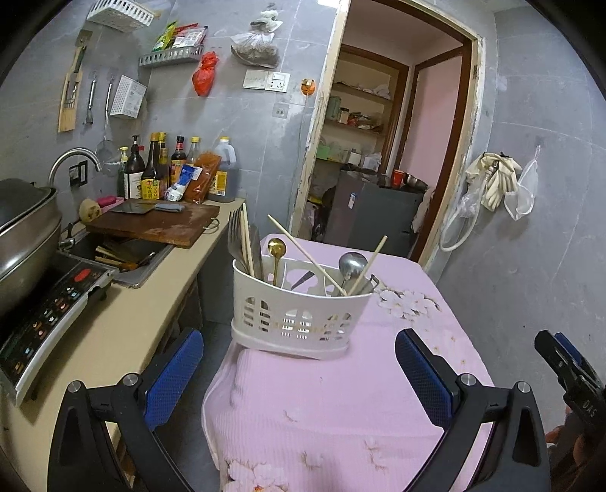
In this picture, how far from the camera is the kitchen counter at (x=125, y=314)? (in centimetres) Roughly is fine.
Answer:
Roughly 30 centimetres.
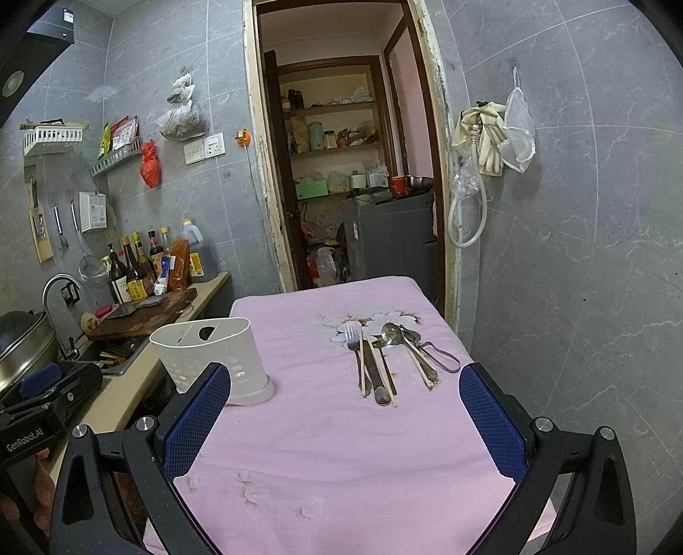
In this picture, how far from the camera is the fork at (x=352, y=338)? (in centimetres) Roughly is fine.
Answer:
Roughly 52 centimetres.
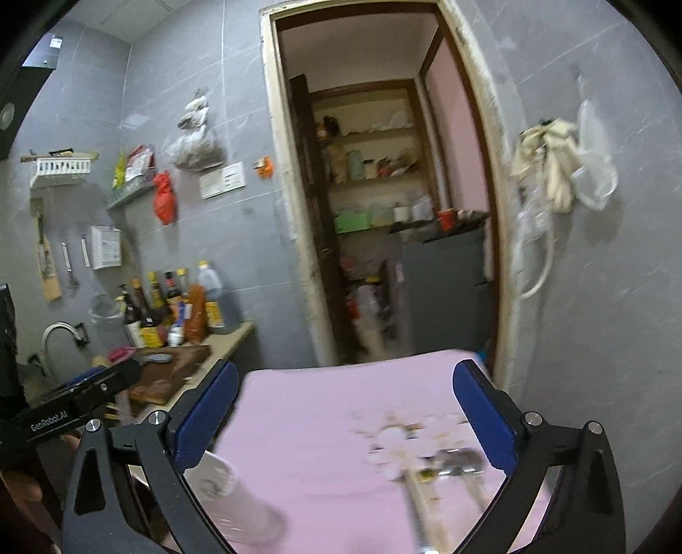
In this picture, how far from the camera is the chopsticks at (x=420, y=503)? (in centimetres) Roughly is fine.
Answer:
Roughly 22 centimetres.
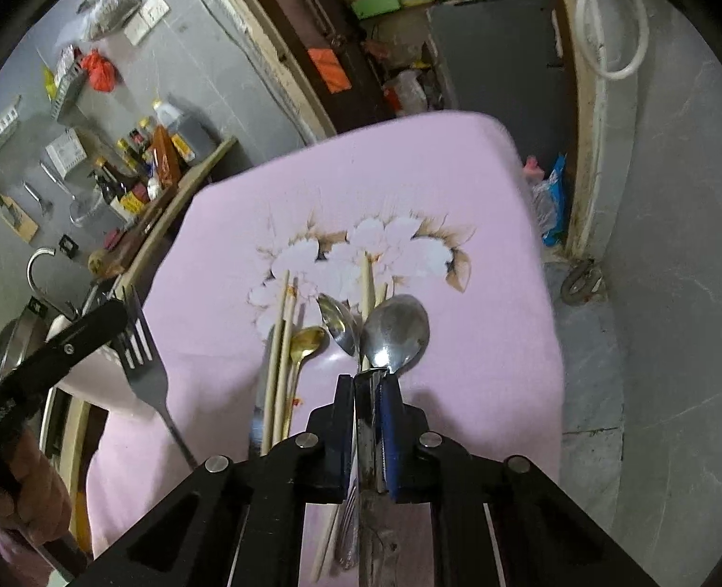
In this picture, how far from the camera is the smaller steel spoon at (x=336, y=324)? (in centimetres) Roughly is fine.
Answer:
Roughly 17 centimetres.
